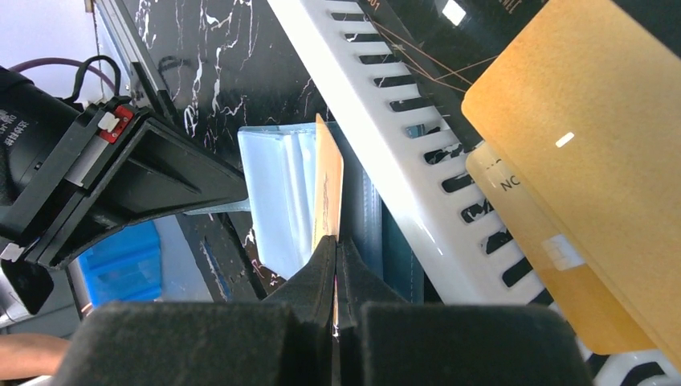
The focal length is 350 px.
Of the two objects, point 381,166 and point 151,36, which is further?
point 151,36

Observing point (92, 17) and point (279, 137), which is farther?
point (92, 17)

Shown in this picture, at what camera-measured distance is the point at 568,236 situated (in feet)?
0.273

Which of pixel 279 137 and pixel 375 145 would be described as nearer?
pixel 375 145

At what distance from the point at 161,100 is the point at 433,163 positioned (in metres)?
0.381

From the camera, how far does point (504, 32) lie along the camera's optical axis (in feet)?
0.286

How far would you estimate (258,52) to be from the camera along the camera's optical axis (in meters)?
0.207

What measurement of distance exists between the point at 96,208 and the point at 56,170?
0.102ft

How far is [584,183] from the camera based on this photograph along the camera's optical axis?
3.06 inches

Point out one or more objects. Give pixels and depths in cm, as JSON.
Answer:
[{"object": "basket", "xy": [426, 226], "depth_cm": 8.9}]

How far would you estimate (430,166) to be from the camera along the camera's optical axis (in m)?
0.099

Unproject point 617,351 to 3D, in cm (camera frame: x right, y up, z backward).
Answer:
(6.6, -3.7, -8.3)

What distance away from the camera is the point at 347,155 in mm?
136

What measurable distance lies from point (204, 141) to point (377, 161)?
0.257m

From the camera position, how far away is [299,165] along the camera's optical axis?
0.185 m

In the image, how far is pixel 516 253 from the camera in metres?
0.096

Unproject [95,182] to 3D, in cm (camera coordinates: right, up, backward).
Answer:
(-13.4, 0.7, -18.9)
